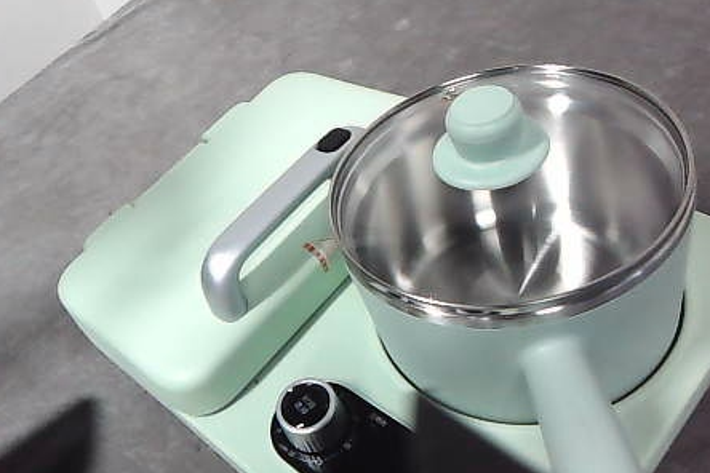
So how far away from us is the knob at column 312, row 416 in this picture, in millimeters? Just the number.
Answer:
365
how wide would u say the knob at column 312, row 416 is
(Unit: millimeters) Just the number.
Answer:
33
